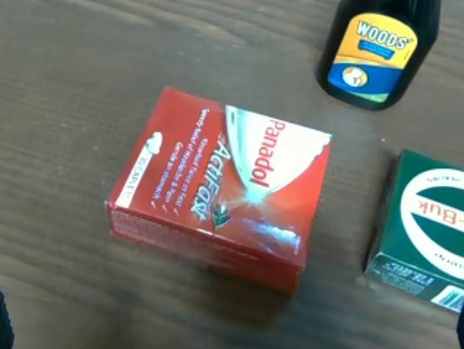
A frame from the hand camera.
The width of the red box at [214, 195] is 0.08 meters.
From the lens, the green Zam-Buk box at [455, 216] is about 0.21 meters away.
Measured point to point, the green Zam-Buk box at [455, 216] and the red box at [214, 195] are 0.11 meters apart.
